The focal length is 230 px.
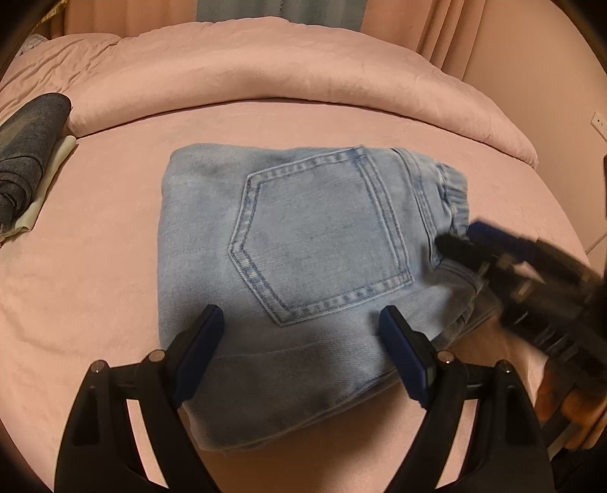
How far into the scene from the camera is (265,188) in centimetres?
14.3

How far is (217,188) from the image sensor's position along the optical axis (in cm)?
13.9

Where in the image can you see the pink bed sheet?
[94,246]

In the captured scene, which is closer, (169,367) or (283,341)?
(169,367)

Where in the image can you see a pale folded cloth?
(49, 174)

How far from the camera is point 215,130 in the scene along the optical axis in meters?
0.215

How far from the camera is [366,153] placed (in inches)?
6.01

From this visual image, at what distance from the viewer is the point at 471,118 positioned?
1.053ft

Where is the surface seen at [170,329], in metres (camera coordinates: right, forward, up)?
(-0.070, 0.103, -0.043)

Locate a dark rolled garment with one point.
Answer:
(26,151)

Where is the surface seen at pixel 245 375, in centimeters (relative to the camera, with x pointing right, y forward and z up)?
(-2.8, 9.7, -6.1)

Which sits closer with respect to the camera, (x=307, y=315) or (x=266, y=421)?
(x=266, y=421)

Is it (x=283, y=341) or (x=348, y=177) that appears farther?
(x=348, y=177)

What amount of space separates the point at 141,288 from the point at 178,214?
54 millimetres

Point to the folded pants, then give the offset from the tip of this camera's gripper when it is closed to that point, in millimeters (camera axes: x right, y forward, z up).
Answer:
(304,273), offset (0, -5, 20)

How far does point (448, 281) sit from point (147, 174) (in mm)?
256

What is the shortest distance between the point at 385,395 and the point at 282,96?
1.140 ft

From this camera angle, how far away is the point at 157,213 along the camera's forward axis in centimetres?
15.4

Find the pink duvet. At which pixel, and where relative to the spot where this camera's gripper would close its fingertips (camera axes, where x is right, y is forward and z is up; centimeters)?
(285, 72), offset (-2.5, 11.3, 26.0)

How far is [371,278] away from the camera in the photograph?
0.131 metres

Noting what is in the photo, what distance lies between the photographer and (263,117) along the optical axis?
0.239 metres

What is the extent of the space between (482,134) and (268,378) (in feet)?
1.809
